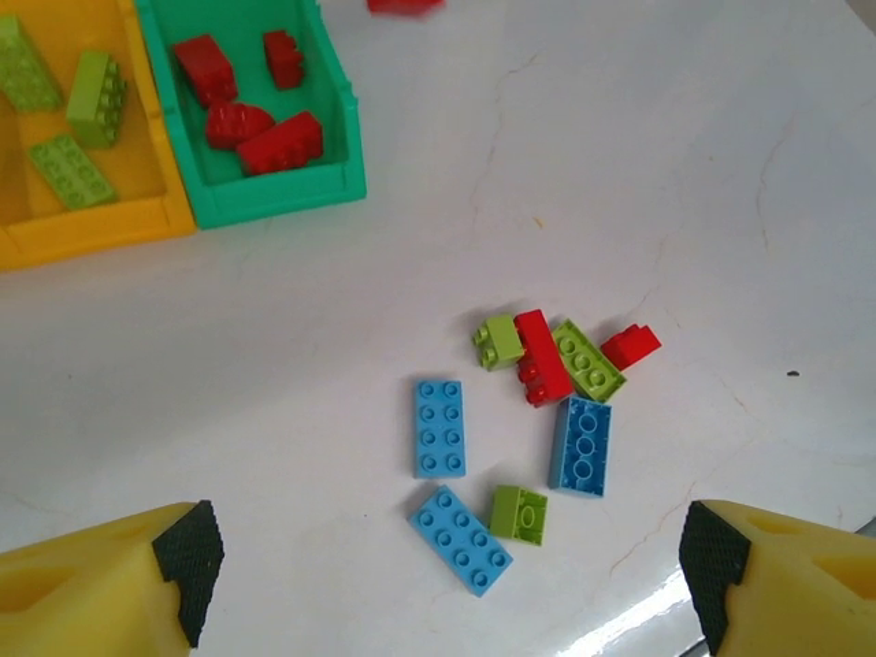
> If the image were wrongly displayed as its mirror image, which way would one look from the lime brick seen at (96, 101) to find the light blue lego seen at (579, 457), right or left?
left
> If the lime brick seen at (96, 101) were moved slightly rightward in the frame, would it get farther from the lime green lego seen at (597, 379) in the image?
no
